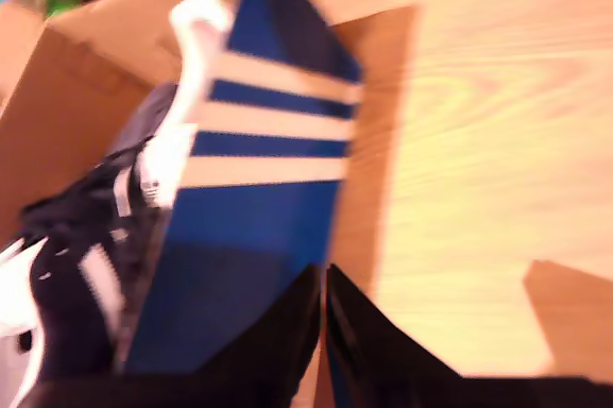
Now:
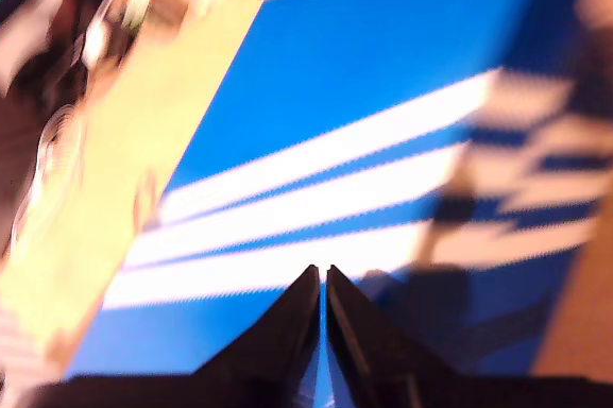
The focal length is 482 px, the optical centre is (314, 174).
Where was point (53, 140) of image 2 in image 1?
out of view
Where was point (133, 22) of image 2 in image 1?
out of view
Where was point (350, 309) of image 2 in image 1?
on the gripper
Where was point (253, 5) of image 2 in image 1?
hidden
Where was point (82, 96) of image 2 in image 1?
out of view
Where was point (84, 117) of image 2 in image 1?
out of view
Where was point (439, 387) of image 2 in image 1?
on the gripper
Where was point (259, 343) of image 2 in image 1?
on the gripper
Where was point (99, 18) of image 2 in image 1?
out of view
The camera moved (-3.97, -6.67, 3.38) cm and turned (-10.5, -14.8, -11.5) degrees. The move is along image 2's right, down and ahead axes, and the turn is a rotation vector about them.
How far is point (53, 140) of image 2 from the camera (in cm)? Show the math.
In image 1: out of view, so can't triangulate
Depth by eye: about 79.5 cm
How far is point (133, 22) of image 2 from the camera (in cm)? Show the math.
In image 1: out of view, so can't triangulate
Depth by eye: about 73.9 cm
